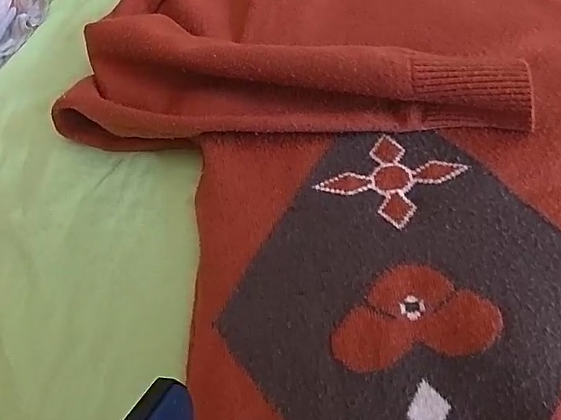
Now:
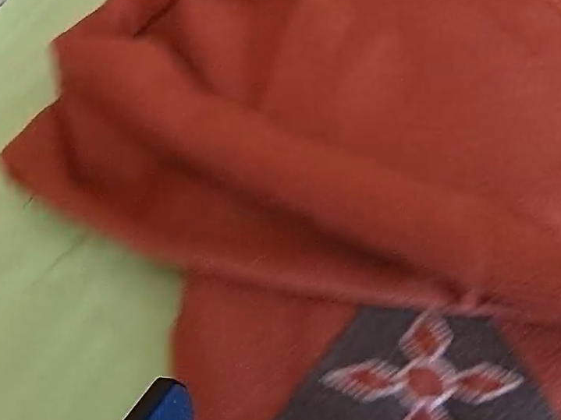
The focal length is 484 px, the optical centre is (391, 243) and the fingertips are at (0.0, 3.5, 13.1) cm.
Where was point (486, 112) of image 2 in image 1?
[409, 11]
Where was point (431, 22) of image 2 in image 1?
out of view
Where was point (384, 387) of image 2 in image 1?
[362, 185]
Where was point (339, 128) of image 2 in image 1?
[300, 38]
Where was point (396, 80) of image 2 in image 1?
[339, 5]
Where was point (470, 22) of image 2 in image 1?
out of view
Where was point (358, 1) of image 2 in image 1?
out of view
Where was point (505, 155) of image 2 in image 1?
[428, 32]
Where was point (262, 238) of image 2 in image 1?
[253, 107]
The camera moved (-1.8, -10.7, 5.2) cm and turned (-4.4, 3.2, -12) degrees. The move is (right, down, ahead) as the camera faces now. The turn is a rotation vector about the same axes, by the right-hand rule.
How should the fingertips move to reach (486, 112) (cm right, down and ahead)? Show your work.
Match in image 1: (409, 11)
Lens distortion: too large to triangulate
Estimated depth ≈ 22.9 cm
Right of the camera ≈ 4.7 cm
Down from the camera ≈ -6.5 cm
Offset = (right, down, depth) - fingertips = (4.7, -6.5, 22.9) - (0.0, 3.5, 13.1) = (4.7, -10.0, 9.8) cm
Between the fingers? no
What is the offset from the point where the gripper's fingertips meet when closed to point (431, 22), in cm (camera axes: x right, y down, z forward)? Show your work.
Match in image 1: out of view, so can't triangulate
Estimated depth ≈ 24.7 cm
Right of the camera ≈ 2.2 cm
Down from the camera ≈ -12.2 cm
Offset = (right, down, depth) - fingertips = (2.2, -12.2, 24.7) - (0.0, 3.5, 13.1) = (2.2, -15.7, 11.6) cm
Between the fingers? no
